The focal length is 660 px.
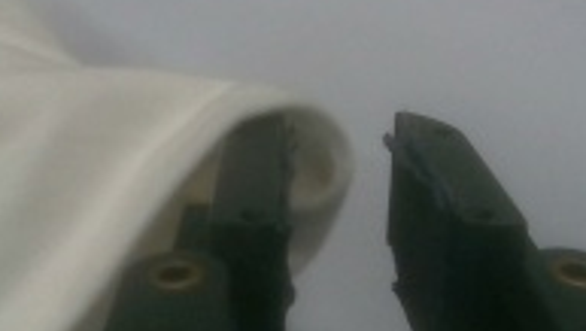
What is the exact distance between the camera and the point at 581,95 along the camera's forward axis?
186 millimetres

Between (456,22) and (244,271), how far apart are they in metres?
0.15

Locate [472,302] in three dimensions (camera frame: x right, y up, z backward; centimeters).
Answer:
(2.1, -1.6, -7.7)

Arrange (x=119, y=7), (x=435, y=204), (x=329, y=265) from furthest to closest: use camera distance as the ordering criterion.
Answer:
1. (x=119, y=7)
2. (x=329, y=265)
3. (x=435, y=204)

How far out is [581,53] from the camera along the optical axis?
0.644ft

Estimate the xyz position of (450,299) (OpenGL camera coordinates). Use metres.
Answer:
(0.018, -0.015, -0.077)

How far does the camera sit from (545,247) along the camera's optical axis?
15.8cm

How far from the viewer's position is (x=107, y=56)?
19.9 cm

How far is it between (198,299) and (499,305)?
35 millimetres

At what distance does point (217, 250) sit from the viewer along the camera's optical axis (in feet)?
0.24

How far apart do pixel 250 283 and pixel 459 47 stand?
145mm

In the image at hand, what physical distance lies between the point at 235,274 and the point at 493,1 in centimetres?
16.7

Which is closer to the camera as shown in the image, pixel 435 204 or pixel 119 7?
pixel 435 204

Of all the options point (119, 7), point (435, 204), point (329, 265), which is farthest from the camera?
point (119, 7)

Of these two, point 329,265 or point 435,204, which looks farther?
point 329,265

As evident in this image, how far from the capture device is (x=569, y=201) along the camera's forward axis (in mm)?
166

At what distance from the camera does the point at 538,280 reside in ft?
0.23

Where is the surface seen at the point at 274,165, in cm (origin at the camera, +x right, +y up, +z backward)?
(-0.2, 0.0, -8.3)

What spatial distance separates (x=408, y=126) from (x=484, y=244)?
0.093 ft

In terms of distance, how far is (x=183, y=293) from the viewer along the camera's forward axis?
6.8cm

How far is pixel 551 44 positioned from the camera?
199 mm
